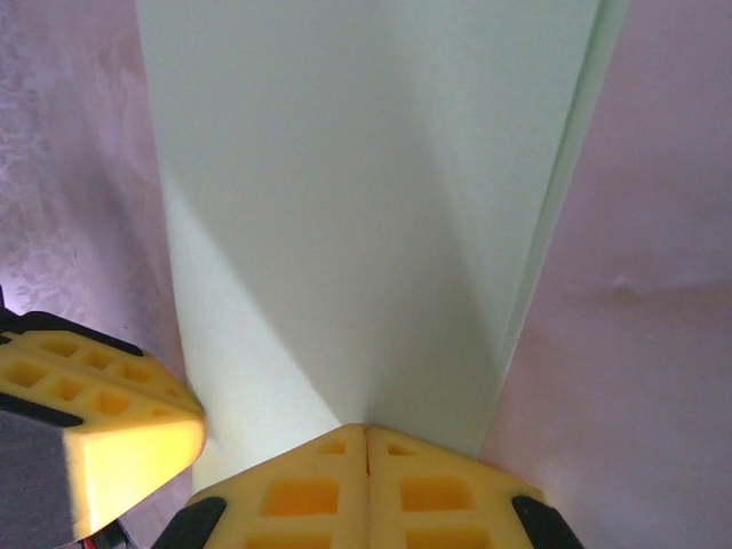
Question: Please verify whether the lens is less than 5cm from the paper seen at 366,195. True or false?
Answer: False

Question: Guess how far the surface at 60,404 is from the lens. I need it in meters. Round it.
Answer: Approx. 0.12m

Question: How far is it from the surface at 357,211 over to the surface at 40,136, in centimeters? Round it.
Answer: Approx. 20cm

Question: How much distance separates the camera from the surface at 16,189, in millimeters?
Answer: Approx. 270mm

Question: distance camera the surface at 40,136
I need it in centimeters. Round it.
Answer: Approx. 21cm

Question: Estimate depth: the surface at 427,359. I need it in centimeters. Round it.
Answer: Approx. 7cm

